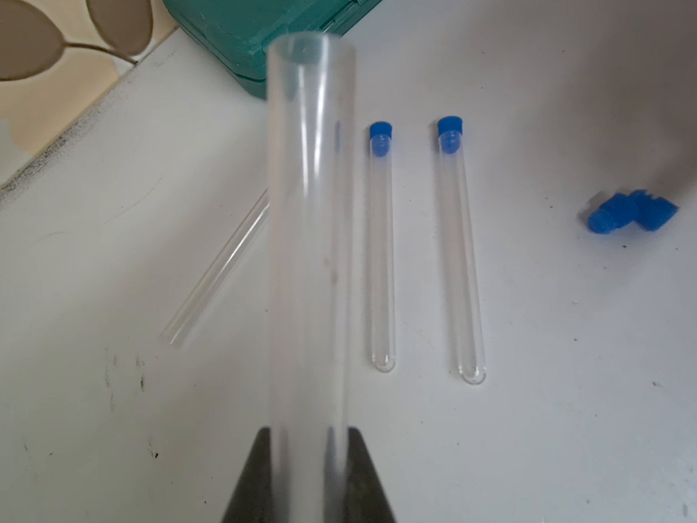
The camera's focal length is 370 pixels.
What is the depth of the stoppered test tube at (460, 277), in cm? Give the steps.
Actual size ≈ 16.1 cm
Endpoints: (445, 118), (471, 384)
Apparent size = √((471 − 445)² + (384 − 118)²) = 267 px
Distance from the camera = focal length × actual size ÷ apparent size = 370 × 16.1 ÷ 267 = 22.3 cm
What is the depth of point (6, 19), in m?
0.336
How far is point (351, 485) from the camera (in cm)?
6.7
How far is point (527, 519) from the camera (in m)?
0.175
